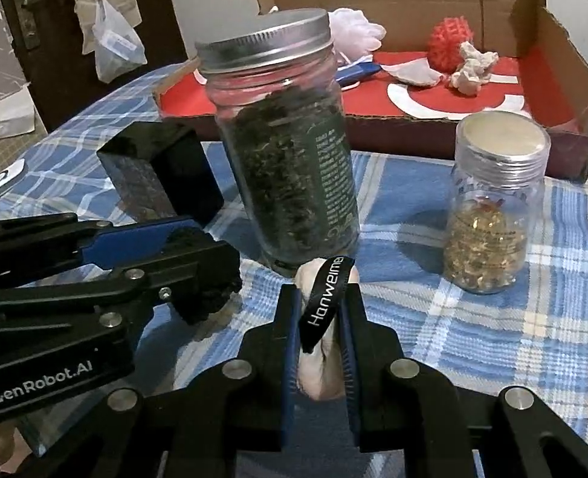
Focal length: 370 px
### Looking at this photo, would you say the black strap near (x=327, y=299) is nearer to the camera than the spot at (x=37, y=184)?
yes

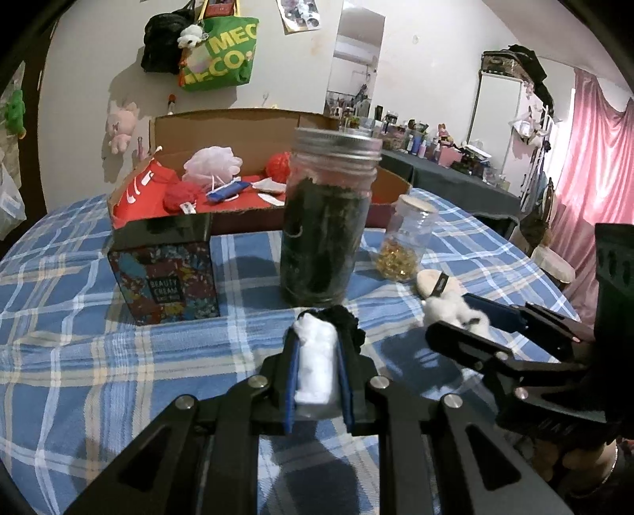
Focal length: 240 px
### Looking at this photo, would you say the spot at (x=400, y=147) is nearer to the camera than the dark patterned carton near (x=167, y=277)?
no

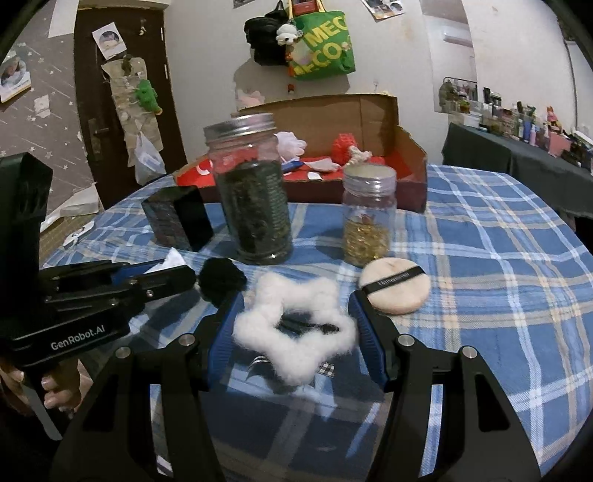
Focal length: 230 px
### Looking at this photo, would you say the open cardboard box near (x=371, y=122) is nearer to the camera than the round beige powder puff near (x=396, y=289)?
no

